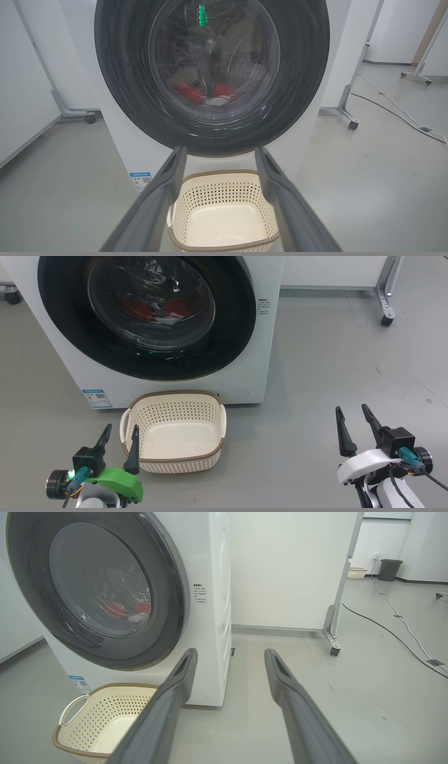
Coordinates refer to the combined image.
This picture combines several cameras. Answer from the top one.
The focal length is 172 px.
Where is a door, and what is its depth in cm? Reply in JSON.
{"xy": [122, 87], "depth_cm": 35.0}
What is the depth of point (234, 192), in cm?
54.8
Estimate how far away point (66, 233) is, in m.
0.48
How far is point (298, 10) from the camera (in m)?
0.30
